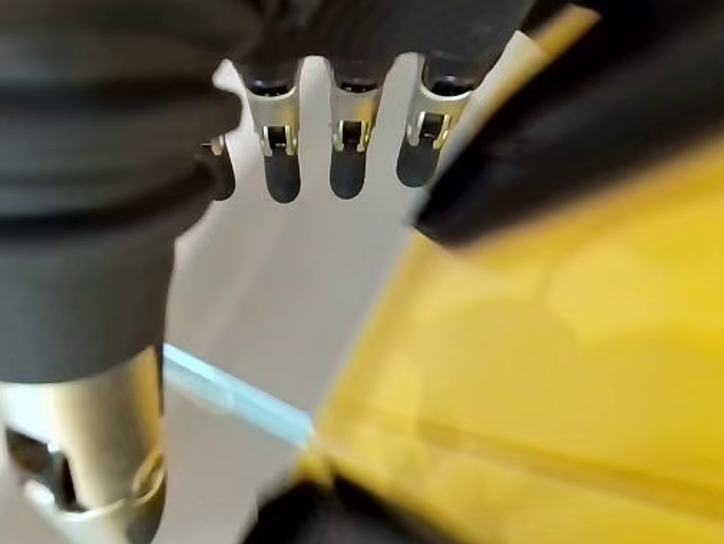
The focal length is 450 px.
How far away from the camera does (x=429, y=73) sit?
111 mm

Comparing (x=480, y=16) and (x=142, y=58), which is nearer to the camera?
(x=142, y=58)

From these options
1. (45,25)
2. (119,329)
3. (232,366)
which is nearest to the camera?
(45,25)

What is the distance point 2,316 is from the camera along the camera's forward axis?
0.209 feet

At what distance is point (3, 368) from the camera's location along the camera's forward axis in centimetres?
7.1

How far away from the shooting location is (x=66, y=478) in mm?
85

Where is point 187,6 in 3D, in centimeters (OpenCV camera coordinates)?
(-2.1, -3.1, 5.2)

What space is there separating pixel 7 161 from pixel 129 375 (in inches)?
1.76

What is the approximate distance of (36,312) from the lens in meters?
0.07

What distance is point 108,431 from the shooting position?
0.274 feet

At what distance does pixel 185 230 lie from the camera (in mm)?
72

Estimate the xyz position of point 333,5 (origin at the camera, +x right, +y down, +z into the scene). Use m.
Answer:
(-0.005, -0.044, 0.074)

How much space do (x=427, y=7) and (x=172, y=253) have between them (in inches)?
2.37

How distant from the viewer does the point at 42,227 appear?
5.8 cm

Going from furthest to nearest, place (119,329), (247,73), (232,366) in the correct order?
(232,366)
(247,73)
(119,329)

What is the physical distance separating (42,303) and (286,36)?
0.196ft

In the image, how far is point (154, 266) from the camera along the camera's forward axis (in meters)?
0.07

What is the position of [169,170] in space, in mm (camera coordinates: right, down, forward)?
(-28, -15, 65)

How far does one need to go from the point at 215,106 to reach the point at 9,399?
63 millimetres

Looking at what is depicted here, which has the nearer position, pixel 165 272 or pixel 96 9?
pixel 96 9

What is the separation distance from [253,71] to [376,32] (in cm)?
4.2

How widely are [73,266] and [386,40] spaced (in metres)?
0.07

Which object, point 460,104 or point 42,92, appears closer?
point 42,92
